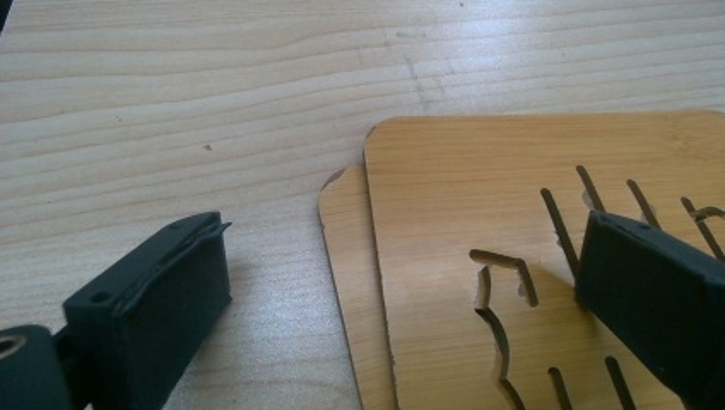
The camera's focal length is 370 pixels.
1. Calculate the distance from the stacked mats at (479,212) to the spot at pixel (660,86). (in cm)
11.4
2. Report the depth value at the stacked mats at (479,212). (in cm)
10.7
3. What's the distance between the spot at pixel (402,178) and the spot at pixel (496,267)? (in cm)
3.6
